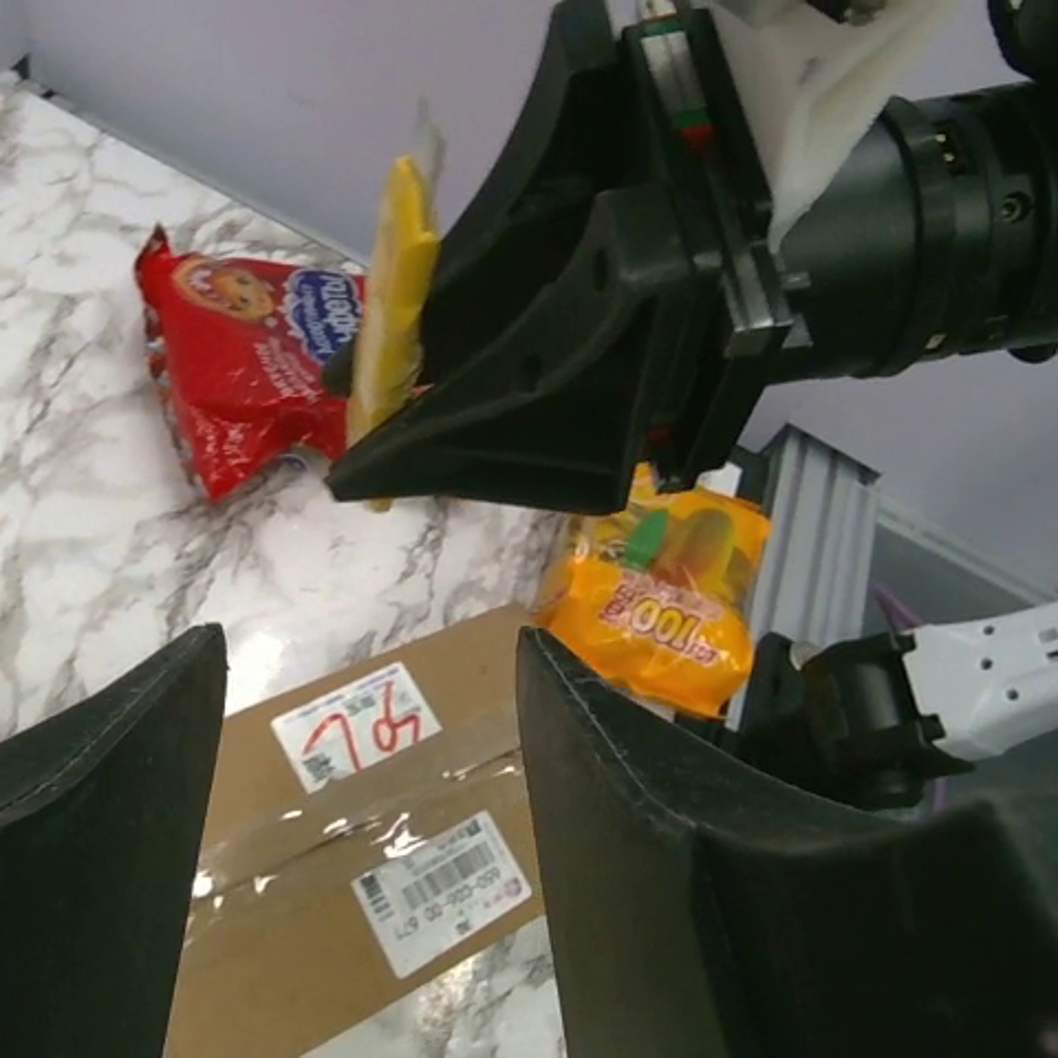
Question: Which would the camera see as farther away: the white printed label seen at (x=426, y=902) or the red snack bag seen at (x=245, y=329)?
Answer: The red snack bag.

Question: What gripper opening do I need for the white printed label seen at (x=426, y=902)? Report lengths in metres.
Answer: 0.045 metres.

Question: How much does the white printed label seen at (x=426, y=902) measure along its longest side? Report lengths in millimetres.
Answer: 73 millimetres.

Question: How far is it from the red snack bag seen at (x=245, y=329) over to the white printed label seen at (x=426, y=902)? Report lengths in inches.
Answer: 14.4 inches.

